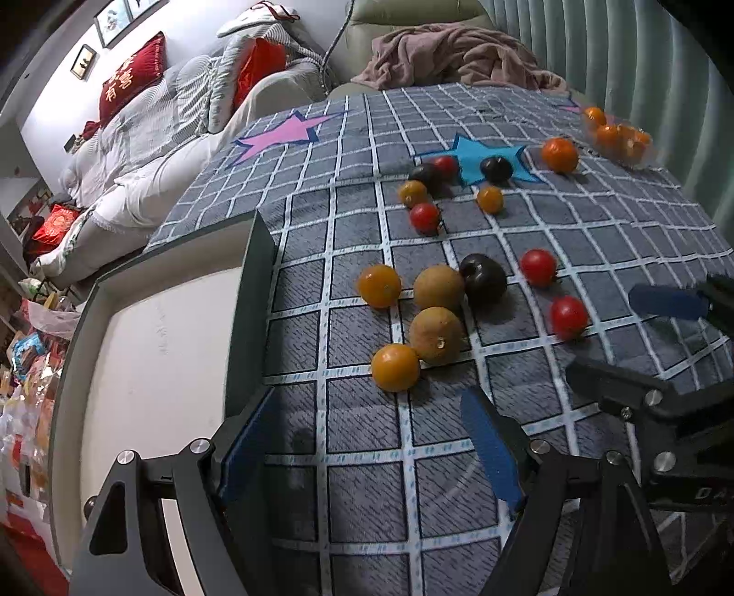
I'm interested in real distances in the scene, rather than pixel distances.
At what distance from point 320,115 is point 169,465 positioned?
0.532 metres

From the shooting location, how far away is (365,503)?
101mm

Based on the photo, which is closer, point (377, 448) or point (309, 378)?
point (377, 448)

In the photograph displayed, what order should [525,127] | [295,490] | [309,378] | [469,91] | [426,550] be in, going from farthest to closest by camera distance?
[469,91]
[525,127]
[309,378]
[295,490]
[426,550]

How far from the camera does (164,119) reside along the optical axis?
3.429 ft

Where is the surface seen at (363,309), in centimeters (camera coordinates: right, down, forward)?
(-0.4, -0.2, 15.7)

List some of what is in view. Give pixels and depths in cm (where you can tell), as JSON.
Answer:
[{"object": "dark plum", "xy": [483, 279], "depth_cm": 13.4}, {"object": "dark-rimmed tray", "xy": [250, 293], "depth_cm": 14.6}, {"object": "pink blanket", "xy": [458, 55]}, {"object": "orange fruit", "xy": [395, 366], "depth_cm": 11.9}, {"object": "grey checked cloth", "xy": [358, 499], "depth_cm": 10.3}]

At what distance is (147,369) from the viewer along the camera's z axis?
155mm

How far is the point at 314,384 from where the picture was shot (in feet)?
0.447

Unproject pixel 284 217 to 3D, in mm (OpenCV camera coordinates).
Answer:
(-73, -81, 223)

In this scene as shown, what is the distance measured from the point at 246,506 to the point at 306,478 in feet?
0.105

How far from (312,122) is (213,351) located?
1.361 feet

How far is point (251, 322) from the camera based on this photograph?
0.466 ft

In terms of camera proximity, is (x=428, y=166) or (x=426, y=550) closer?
(x=426, y=550)

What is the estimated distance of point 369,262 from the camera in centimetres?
17.7

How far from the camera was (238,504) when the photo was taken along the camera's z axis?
0.083 metres

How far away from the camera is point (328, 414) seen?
127mm

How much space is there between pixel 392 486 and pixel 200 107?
5.778 ft
